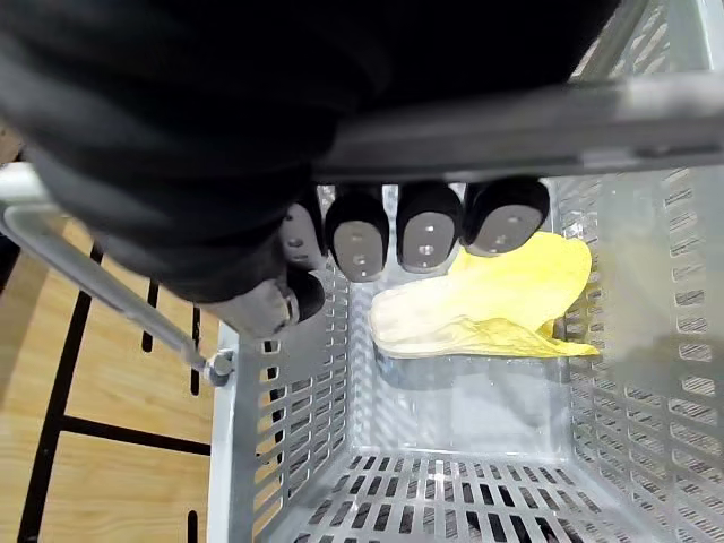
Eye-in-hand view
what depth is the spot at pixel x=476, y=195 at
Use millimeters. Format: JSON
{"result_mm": 80}
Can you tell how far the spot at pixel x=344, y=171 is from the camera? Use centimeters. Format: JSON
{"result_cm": 7.3}
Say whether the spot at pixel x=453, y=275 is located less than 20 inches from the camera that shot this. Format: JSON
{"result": true}
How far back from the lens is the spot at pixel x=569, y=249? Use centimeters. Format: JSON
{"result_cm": 25.8}
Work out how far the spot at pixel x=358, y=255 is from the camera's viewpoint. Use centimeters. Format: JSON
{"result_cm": 9.1}
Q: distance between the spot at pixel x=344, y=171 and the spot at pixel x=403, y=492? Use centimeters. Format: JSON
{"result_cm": 25.7}
